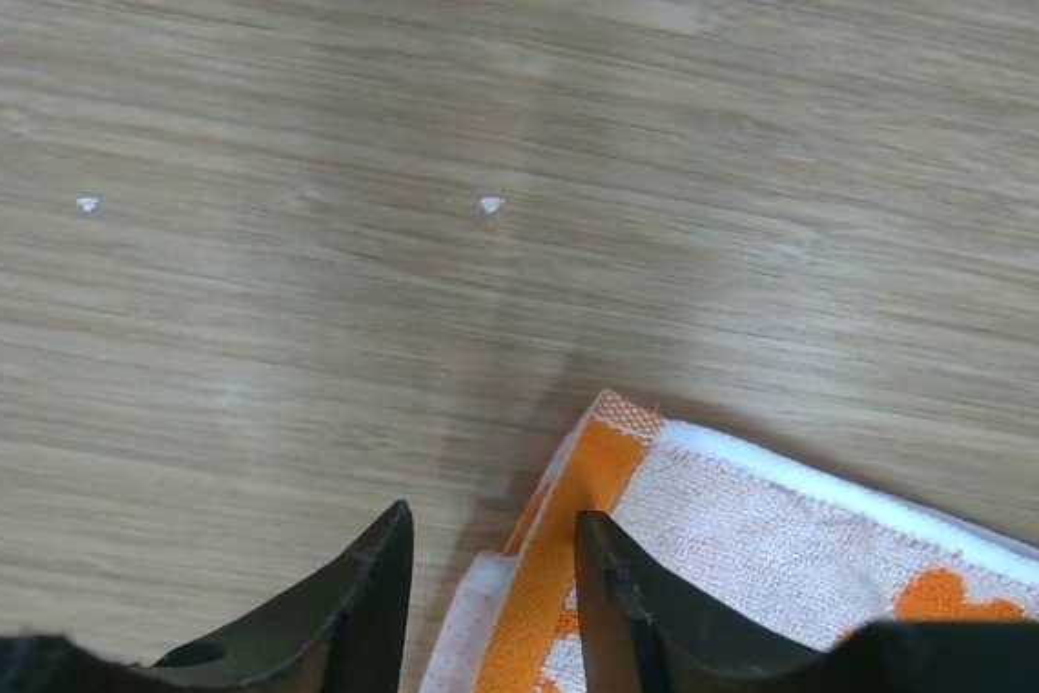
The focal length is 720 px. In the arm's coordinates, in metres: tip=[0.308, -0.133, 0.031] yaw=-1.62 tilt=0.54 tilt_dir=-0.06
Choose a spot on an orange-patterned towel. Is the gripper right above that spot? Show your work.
Orange-patterned towel: pixel (802, 549)
Spot straight below the gripper: (499, 489)
Offset right in the picture ≈ 0.070 m
Offset up in the picture ≈ -0.011 m
Picture right, in the arm's axes = (cos(yaw), sin(yaw)) = (cos(-1.62), sin(-1.62)) = (-0.049, -0.999)
Picture up, in the arm's axes = (-sin(yaw), cos(yaw)) = (0.999, -0.049)
Move = offset right × picture right + offset up × picture up = 0.070 × (-0.049, -0.999) + (-0.011) × (0.999, -0.049) = (-0.014, -0.069) m
New position = tip + move = (0.308, -0.133) + (-0.014, -0.069) = (0.294, -0.202) m
Distance to move = √((-0.014)² + (-0.069)²) = 0.070 m
Lined up (within 0.02 m)? 0.070 ≥ 0.02, so no
